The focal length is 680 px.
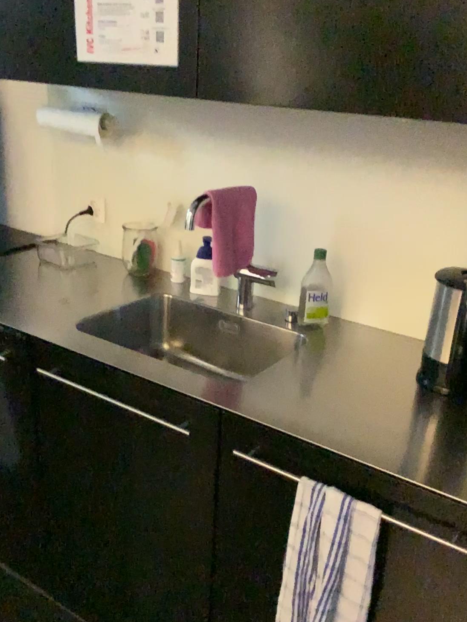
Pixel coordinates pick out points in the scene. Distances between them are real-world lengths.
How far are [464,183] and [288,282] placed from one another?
527 mm

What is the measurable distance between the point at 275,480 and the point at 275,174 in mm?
863

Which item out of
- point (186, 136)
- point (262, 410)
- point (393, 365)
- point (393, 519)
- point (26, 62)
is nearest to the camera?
point (393, 519)

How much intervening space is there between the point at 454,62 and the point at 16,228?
5.72 feet

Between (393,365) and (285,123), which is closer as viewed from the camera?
(393,365)

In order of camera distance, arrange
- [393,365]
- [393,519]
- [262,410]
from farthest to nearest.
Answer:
[393,365] > [262,410] > [393,519]

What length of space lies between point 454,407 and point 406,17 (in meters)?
0.73

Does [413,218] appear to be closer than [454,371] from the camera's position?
No

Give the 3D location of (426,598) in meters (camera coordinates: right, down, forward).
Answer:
(0.33, 0.50, 1.16)

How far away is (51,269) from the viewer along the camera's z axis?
2138 mm

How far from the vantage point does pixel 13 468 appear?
1.80 meters

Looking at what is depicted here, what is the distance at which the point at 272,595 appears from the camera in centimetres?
136

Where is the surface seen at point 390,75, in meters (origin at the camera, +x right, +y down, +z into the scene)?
(0.28, -0.42, 1.22)

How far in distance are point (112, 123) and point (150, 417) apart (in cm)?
104

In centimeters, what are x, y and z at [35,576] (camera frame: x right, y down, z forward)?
(-56, 76, 190)

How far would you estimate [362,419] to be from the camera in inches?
50.0

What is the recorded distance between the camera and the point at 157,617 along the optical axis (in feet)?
5.30

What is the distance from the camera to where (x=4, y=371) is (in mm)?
1719

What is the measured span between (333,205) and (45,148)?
106 cm

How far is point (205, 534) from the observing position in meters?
1.44

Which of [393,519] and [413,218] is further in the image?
[413,218]

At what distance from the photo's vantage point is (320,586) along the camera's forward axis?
3.95 feet

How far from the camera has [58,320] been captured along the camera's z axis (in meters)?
1.67
